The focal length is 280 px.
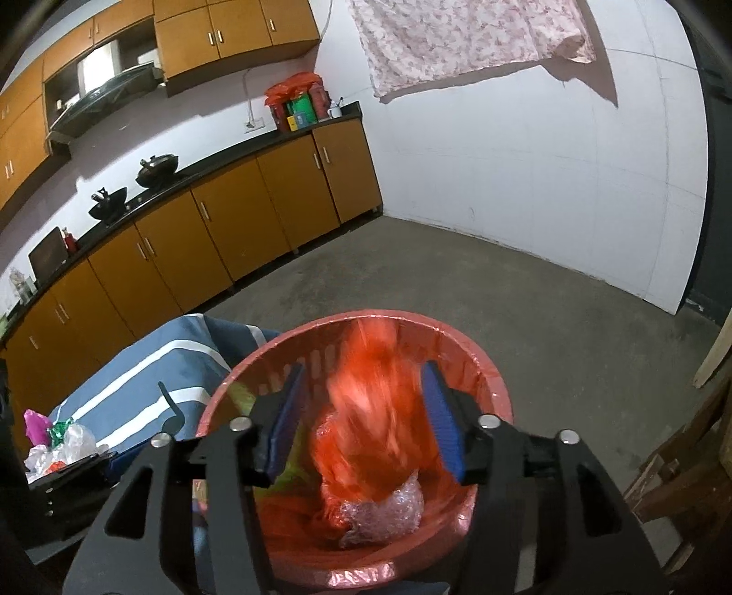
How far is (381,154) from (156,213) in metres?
1.414

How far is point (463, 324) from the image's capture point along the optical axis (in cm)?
95.8

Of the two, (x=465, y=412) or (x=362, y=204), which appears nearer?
(x=465, y=412)

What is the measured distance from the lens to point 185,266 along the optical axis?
137.7 centimetres

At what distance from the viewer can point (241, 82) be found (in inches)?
59.04

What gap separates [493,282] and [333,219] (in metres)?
1.131

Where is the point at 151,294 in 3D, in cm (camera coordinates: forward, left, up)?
(130.0, 124.9, 2.6)

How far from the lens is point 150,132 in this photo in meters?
1.291

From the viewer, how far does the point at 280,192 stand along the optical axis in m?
1.543

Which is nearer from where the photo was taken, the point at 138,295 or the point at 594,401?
the point at 594,401

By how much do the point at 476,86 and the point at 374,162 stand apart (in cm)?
97.8

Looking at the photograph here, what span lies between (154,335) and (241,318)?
3.265 ft

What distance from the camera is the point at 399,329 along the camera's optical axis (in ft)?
1.004

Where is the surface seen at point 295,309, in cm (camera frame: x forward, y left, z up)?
(131.7, 33.4, -4.6)

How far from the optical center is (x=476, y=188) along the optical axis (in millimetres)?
1243

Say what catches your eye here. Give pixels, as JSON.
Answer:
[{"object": "blurred orange bag", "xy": [375, 412]}]

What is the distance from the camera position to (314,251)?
5.929 feet

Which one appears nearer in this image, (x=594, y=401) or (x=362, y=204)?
(x=594, y=401)
